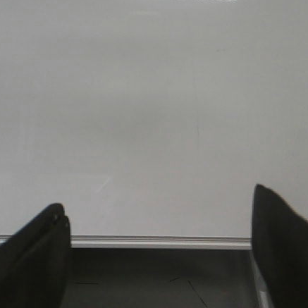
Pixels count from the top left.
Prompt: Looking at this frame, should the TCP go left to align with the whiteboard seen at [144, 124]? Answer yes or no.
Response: yes

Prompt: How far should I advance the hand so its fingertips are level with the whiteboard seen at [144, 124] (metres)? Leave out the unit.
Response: 0.289

